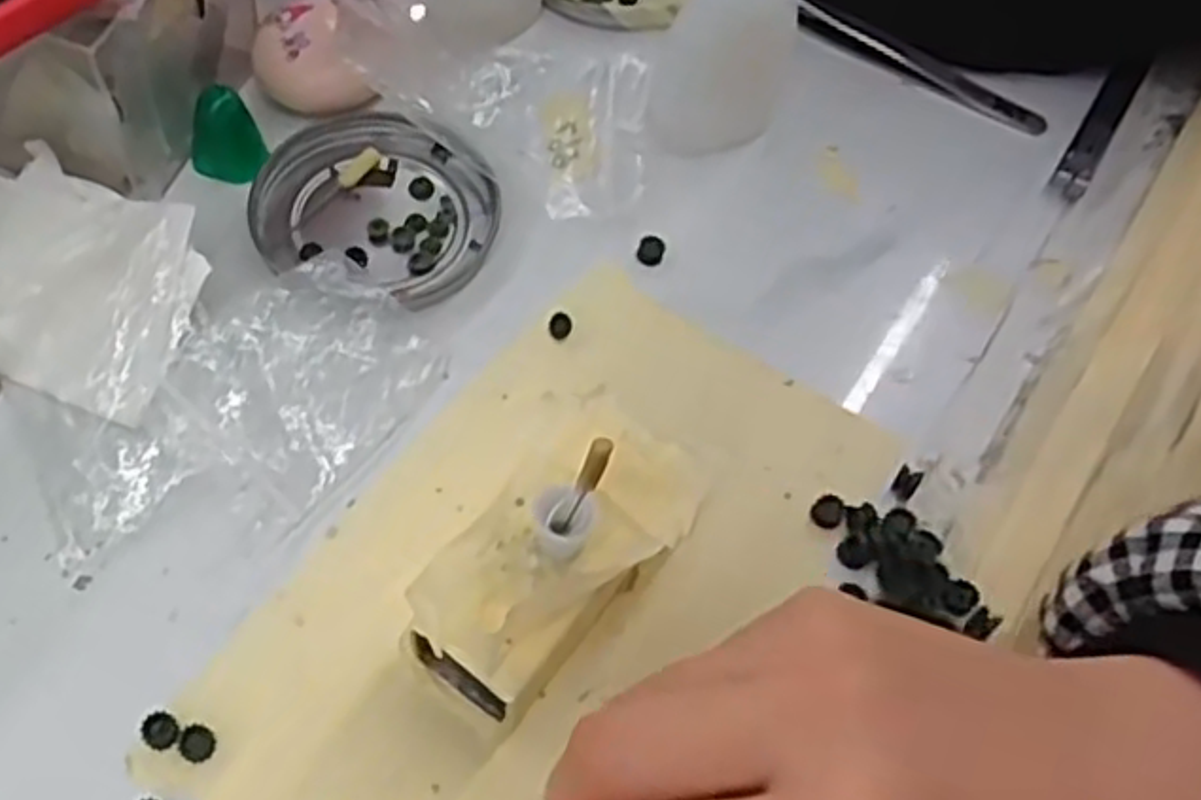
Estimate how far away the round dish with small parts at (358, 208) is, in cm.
35.2
